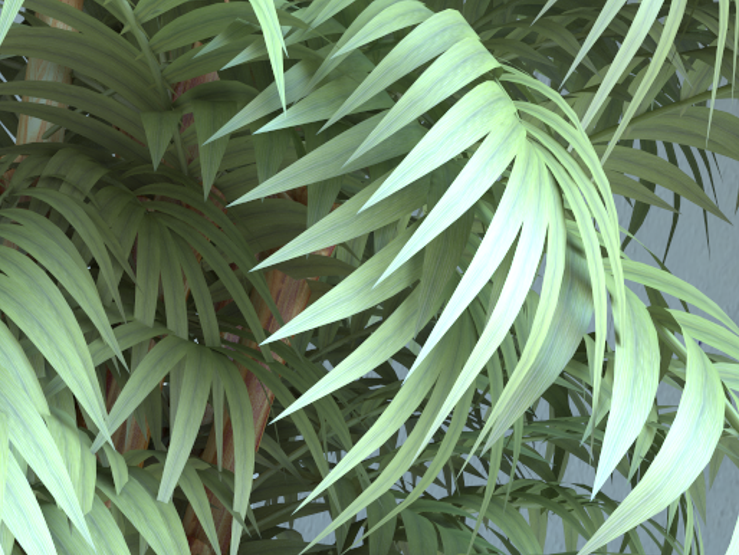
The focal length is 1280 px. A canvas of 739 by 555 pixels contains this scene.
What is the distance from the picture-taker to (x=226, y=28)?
45 cm

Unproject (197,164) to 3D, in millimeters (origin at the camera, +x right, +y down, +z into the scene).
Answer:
(-76, -50, 558)

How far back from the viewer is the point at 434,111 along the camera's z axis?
0.54 meters

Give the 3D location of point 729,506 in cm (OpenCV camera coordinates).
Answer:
(43, 27, 154)

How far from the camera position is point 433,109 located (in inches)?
21.1

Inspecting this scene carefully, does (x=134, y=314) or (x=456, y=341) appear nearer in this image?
(x=456, y=341)

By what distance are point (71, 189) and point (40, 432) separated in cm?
17

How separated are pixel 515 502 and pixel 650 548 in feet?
3.05

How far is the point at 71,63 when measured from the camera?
529 millimetres

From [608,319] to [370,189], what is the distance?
125 centimetres

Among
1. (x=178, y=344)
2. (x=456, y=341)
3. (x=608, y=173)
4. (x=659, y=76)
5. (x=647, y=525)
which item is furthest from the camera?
(x=647, y=525)

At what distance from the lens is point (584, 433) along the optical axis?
1.91 feet

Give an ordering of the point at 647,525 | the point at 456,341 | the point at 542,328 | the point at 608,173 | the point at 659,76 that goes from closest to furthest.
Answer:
the point at 542,328
the point at 456,341
the point at 659,76
the point at 608,173
the point at 647,525

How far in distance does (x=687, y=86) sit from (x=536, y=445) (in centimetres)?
107

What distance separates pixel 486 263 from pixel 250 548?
0.32m

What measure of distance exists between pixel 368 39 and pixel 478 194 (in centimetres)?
7

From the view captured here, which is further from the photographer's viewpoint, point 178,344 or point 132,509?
point 178,344

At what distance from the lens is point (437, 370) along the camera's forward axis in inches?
16.5

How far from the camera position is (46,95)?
0.54 metres

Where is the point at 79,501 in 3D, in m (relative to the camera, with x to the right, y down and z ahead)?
(-0.09, 0.07, 0.39)

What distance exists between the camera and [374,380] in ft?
2.31

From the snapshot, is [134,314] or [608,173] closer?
[134,314]

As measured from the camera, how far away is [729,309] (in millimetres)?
1577
